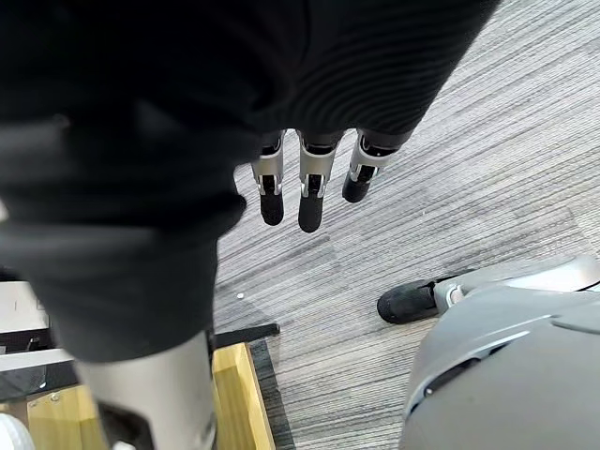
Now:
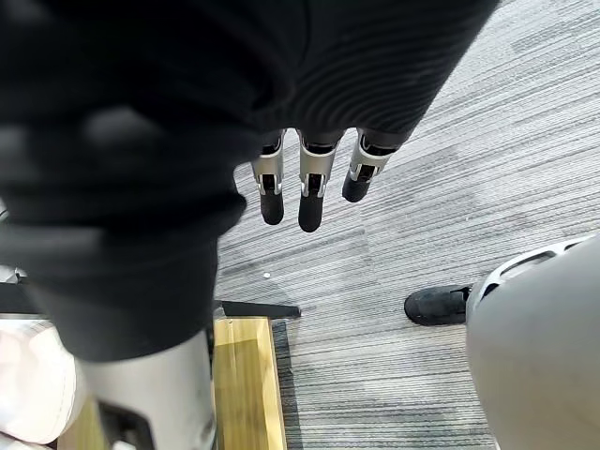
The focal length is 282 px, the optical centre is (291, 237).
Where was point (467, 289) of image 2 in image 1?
[432, 283]
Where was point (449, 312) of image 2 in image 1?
[419, 309]
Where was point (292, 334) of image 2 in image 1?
[273, 351]
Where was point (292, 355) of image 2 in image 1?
[277, 373]
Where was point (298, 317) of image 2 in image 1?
[277, 333]
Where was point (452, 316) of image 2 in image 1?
[422, 312]
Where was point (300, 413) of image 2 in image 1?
[293, 431]
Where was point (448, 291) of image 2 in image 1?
[415, 287]
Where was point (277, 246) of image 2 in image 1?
[246, 264]
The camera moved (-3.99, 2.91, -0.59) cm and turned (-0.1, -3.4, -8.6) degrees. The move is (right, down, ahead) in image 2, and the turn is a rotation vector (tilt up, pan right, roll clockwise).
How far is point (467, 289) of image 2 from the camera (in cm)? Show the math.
Same point in image 1: (432, 283)
Lens distortion: small
Corrected for the turn = (432, 283) rotated by (0.1, 3.4, 8.6) degrees = (445, 306)
Shift in x = 445 − 467 = -22 px
Pixels from centre = 445 − 291 = 154 px
Depth = (focal length × move right − pixels from centre × move ahead) ÷ shift = (282 × (-3.99) − 154 × (-0.59)) ÷ (-22) = (-1125.18 − (-90.86)) ÷ (-22) = -1034.32 ÷ (-22) = 47.0 cm
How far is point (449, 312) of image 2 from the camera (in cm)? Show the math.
Same point in image 1: (419, 309)
Lens distortion: small
Corrected for the turn = (419, 309) rotated by (0.1, 3.4, 8.6) degrees = (427, 331)
Shift in x = 427 − 449 = -22 px
Pixels from centre = 427 − 291 = 136 px
Depth = (focal length × move right − pixels from centre × move ahead) ÷ shift = (282 × (-3.99) − 136 × (-0.59)) ÷ (-22) = (-1125.18 − (-80.24)) ÷ (-22) = -1044.94 ÷ (-22) = 47.5 cm
